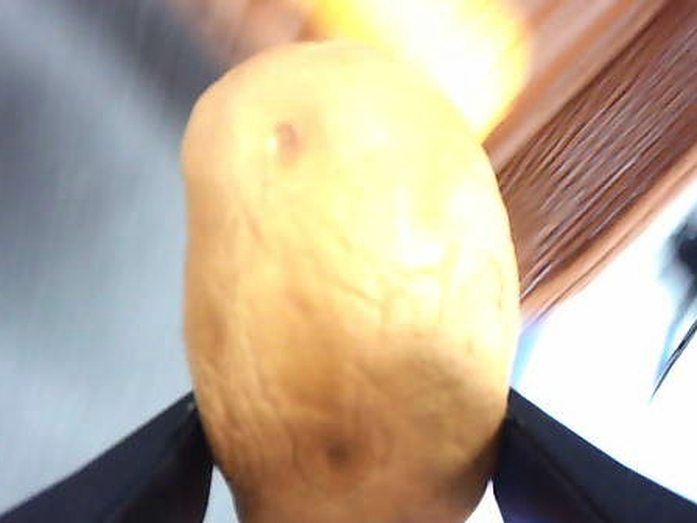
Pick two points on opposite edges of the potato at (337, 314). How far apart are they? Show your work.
True span: about 5.4 cm
Edge pixels: (185, 317), (518, 311)
Span in the image = sqrt((518 - 185)^2 + (317 - 311)^2) = 333 px
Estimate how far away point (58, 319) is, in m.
0.292
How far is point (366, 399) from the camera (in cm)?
10.6
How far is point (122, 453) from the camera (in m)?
0.117
